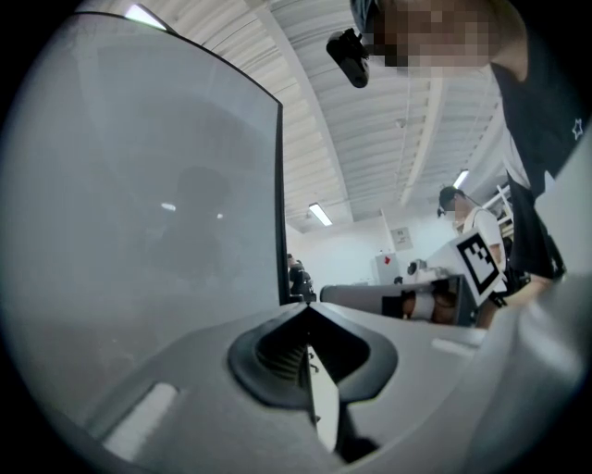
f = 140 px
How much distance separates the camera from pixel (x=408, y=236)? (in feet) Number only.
8.9
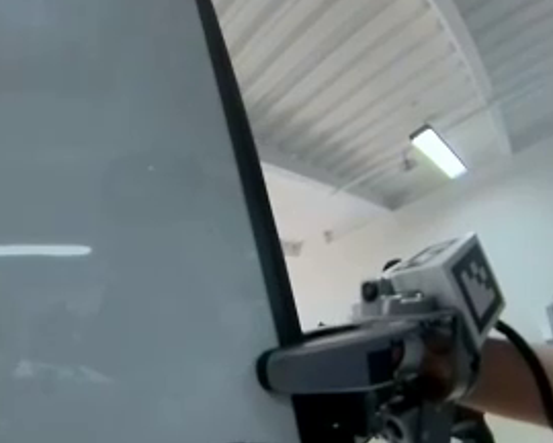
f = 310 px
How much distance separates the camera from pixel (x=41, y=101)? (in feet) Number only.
0.5
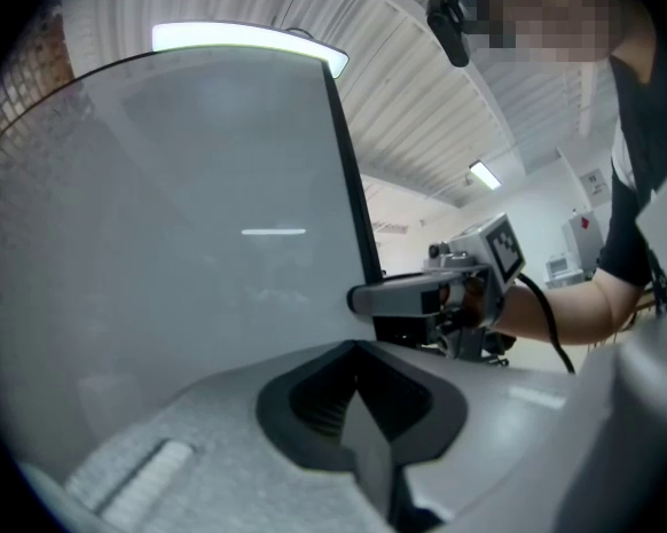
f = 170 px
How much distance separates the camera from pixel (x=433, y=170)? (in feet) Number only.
6.8
